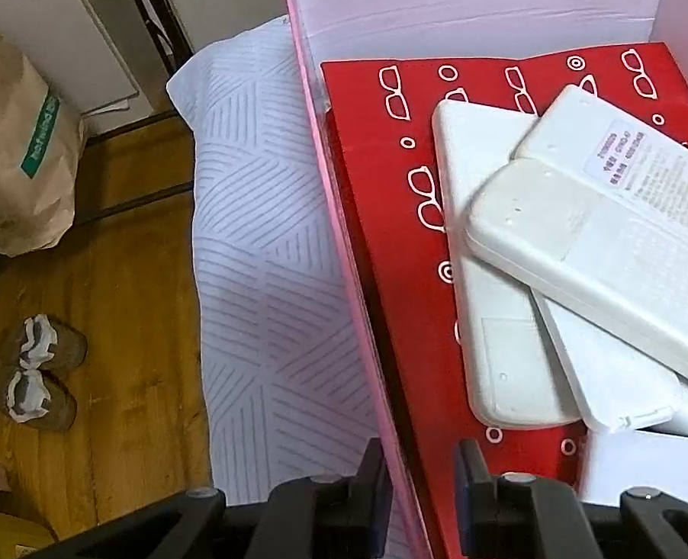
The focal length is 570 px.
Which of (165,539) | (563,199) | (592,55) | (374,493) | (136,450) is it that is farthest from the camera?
(136,450)

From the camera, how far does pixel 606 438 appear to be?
0.562ft

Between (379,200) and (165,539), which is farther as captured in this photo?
(379,200)

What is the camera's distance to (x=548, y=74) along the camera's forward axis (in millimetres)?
282

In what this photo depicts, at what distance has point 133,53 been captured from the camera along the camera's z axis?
117.4 centimetres

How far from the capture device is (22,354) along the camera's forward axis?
3.349 ft

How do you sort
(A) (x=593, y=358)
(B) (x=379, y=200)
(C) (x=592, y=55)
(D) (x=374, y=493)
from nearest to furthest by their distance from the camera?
(D) (x=374, y=493), (A) (x=593, y=358), (B) (x=379, y=200), (C) (x=592, y=55)

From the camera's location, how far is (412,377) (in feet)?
0.676

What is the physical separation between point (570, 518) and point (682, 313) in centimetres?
12.8

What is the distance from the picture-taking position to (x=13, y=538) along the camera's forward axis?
2.499ft

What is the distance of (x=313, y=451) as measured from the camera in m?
0.219

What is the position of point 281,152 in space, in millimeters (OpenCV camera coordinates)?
(-35, -68, 301)

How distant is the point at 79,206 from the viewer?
4.030 feet

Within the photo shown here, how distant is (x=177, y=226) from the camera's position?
3.806 feet

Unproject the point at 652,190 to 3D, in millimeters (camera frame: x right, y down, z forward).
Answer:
(126, -39, 210)

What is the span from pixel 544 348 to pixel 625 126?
0.112 metres

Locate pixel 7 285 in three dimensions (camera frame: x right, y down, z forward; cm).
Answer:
(-80.8, 0.1, 119.2)

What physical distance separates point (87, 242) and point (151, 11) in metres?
0.535

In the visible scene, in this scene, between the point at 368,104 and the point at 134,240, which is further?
the point at 134,240

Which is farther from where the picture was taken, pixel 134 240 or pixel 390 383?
pixel 134 240

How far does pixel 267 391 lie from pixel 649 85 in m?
0.256

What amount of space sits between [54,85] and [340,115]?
1134 mm

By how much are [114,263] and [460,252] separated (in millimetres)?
1083
